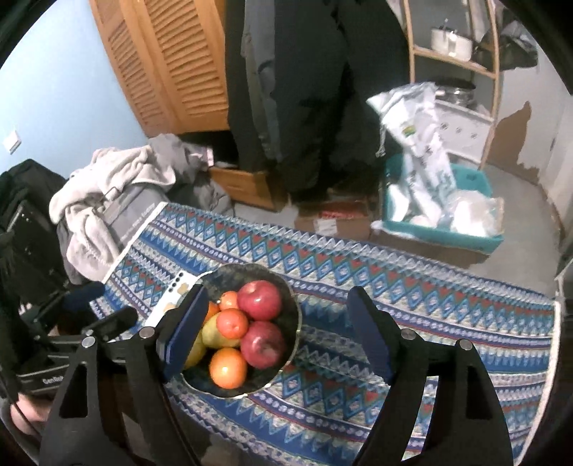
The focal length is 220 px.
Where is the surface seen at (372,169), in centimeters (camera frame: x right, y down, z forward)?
(26.8, -17.5, 56.3)

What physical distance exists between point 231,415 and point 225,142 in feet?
3.647

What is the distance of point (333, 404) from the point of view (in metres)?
0.241

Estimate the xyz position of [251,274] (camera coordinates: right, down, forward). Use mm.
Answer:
(-49, 81, 421)

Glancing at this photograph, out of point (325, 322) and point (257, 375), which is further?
point (325, 322)

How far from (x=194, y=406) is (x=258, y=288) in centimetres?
24.2

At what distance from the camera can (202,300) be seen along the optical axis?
4.18 inches

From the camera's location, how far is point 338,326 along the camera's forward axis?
31.7 centimetres

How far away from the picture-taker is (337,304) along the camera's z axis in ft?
1.120

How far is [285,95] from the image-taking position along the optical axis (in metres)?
0.434

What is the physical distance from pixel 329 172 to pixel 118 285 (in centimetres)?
70.8

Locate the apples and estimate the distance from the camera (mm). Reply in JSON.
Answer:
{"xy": [258, 294], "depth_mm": 333}

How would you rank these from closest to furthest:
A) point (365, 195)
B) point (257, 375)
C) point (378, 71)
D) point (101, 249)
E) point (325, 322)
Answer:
point (257, 375) < point (325, 322) < point (378, 71) < point (101, 249) < point (365, 195)

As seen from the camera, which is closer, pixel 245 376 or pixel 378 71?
pixel 245 376

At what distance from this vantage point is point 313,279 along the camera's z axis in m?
0.391

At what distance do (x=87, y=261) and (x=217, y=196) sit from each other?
66.7cm

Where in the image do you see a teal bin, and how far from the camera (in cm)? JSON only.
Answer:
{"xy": [439, 232], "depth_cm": 40.6}

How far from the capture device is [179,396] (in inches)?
10.93

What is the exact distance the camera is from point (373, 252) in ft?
1.247
